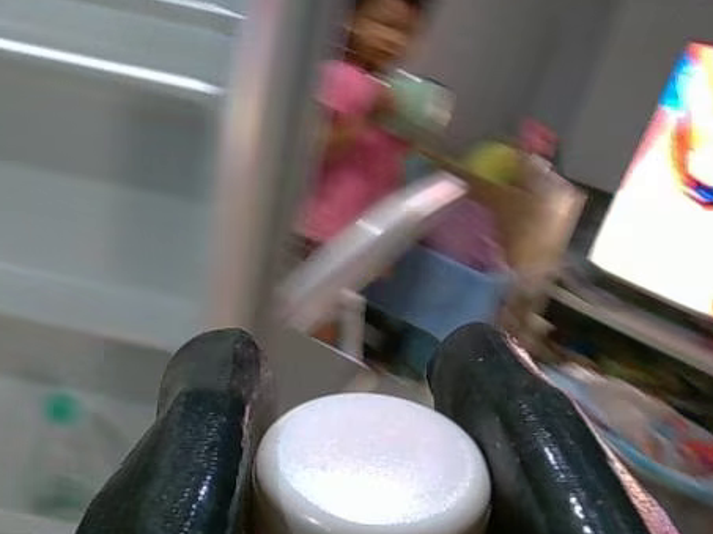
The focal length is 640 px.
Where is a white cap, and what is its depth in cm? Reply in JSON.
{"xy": [370, 485], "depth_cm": 7.1}
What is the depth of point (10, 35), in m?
0.45
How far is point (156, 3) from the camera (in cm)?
42.4
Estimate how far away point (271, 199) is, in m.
0.54
